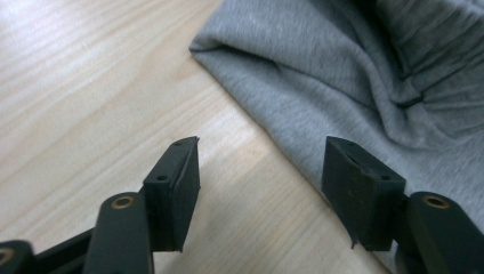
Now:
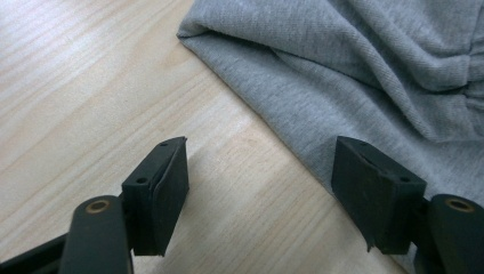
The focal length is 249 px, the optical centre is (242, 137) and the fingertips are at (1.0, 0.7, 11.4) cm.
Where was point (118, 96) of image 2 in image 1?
[131, 104]
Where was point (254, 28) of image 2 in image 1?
[267, 43]
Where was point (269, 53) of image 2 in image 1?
[275, 70]
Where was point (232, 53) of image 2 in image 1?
[241, 69]
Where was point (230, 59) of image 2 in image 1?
[238, 75]
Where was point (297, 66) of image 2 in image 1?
[301, 84]
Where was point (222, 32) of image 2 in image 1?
[235, 47]
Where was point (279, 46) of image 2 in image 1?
[288, 61]
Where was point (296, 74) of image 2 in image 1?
[298, 92]
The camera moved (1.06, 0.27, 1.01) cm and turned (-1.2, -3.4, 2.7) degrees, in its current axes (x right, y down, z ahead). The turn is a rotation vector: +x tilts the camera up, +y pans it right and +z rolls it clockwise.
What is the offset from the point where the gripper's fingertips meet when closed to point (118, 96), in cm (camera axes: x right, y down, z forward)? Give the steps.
Match in image 1: (131, 104)
Lens distortion: small
With the camera's turn undone = (131, 104) rotated by (1.2, 3.4, -2.7) degrees = (146, 104)
Parallax in x = 146 − 118 = 28 px
Pixels from centre = 146 − 242 = -96 px
Depth = (focal length × move right − pixels from centre × move ahead) ÷ parallax = (249 × 1.06 − (-96) × 1.01) ÷ 28 = (263.94 − (-96.96)) ÷ 28 = 360.9 ÷ 28 = 12.9 cm
Right of the camera = (x − centre x) × depth ÷ focal length = (118 − 242) × 12.9 ÷ 249 = -6.4 cm
Down from the camera = (y − centre y) × depth ÷ focal length = (96 − 137) × 12.9 ÷ 249 = -2.1 cm
From the fingertips = (right, down, depth) − fingertips = (-6.4, -2.1, 12.9) − (1.0, 0.7, 11.4) = (-7.4, -2.8, 1.5) cm
Is that point where the fingertips would close? no
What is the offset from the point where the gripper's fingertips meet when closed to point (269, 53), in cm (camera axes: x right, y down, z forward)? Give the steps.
Match in image 1: (275, 70)
Lens distortion: small
With the camera's turn undone = (275, 70) rotated by (1.2, 3.4, -2.7) degrees = (287, 62)
Parallax in x = 287 − 269 = 18 px
Pixels from centre = 287 − 242 = 45 px
Depth = (focal length × move right − pixels from centre × move ahead) ÷ parallax = (249 × 1.06 − 45 × 1.01) ÷ 18 = (263.94 − 45.45) ÷ 18 = 218.49 ÷ 18 = 12.1 cm
Right of the camera = (x − centre x) × depth ÷ focal length = (269 − 242) × 12.1 ÷ 249 = 1.3 cm
Down from the camera = (y − centre y) × depth ÷ focal length = (53 − 137) × 12.1 ÷ 249 = -4.1 cm
From the fingertips = (right, down, depth) − fingertips = (1.3, -4.1, 12.1) − (1.0, 0.7, 11.4) = (0.3, -4.8, 0.7) cm
Is that point where the fingertips would close? no
